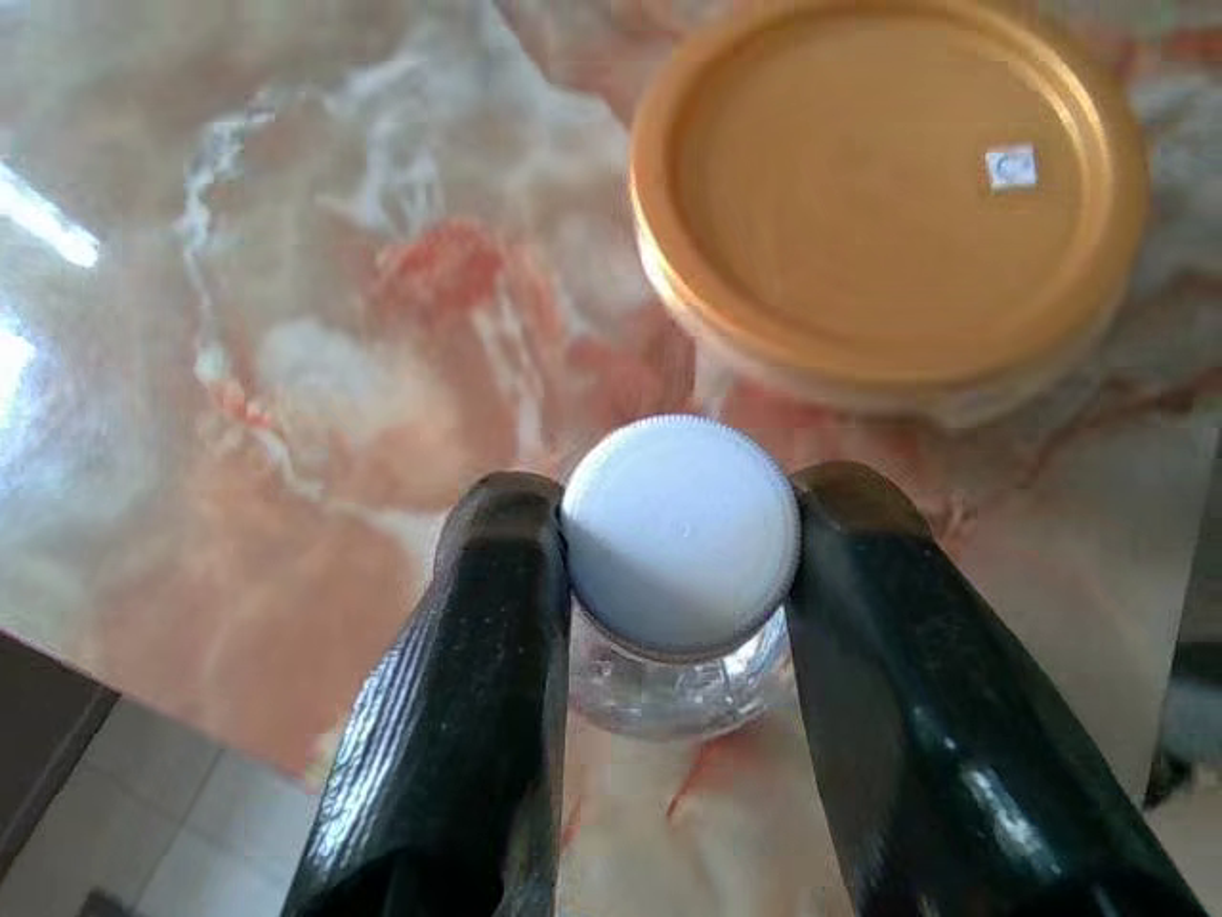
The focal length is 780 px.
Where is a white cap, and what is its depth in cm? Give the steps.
Position in the image: (676, 511)
Edges: (665, 417), (699, 656)
Size in the image = √((699 - 665)² + (656 - 417)²) = 241 px
Physical size ≈ 2.8 cm
Distance = focal length · physical size / size in the image = 780 · 2.8 / 241 = 9.1 cm
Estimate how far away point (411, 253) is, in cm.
26.1
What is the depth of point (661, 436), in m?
0.093
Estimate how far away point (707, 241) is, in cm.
19.3
